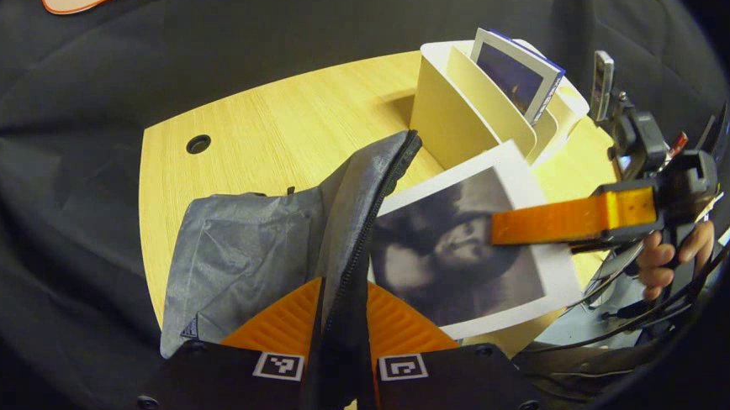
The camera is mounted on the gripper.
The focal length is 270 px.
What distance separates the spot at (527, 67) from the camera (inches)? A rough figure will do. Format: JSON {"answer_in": 12}
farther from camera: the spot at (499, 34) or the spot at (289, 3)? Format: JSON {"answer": "spot at (289, 3)"}
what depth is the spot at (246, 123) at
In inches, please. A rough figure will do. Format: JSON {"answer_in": 19}
